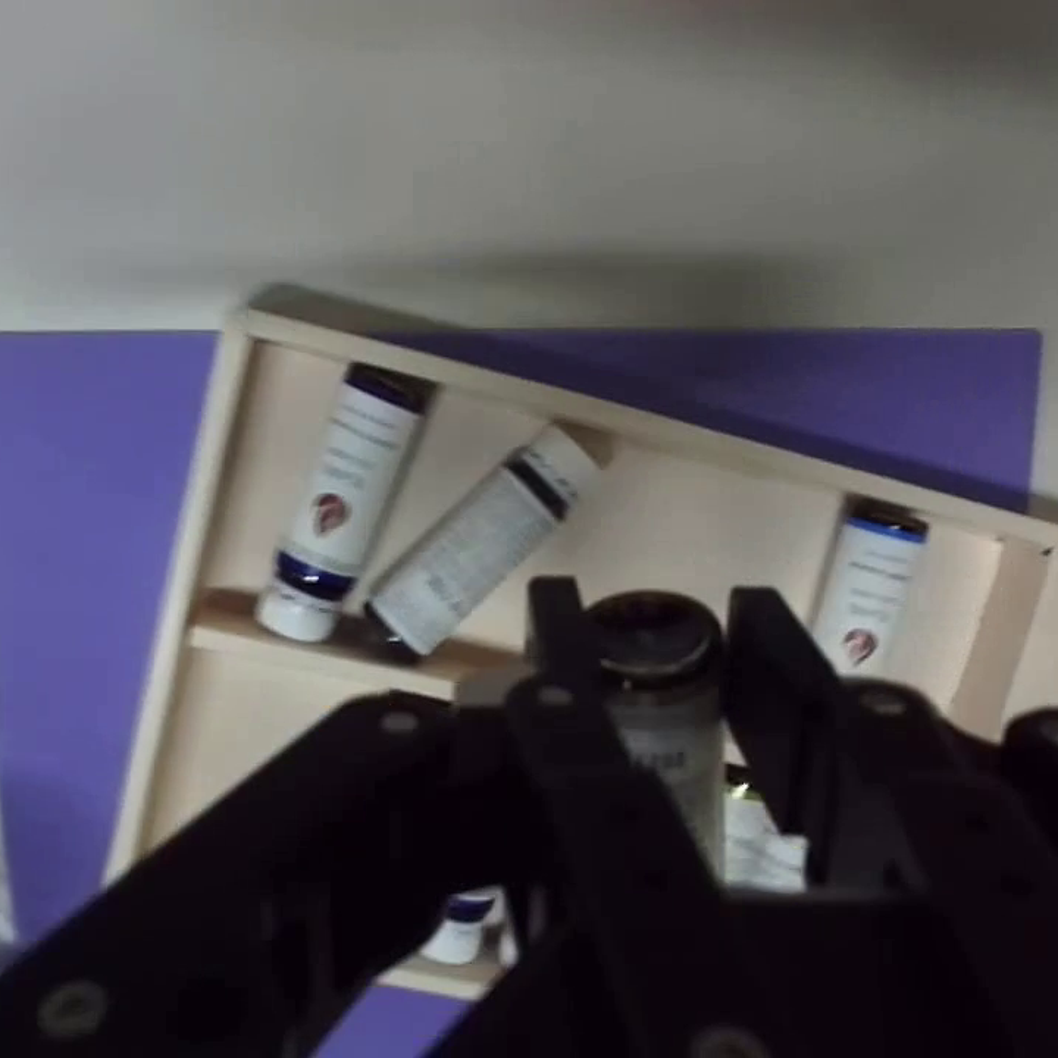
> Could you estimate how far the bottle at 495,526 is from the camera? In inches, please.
About 12 inches.
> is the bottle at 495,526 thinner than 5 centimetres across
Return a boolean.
true
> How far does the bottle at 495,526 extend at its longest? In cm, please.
I make the bottle at 495,526 about 9 centimetres.
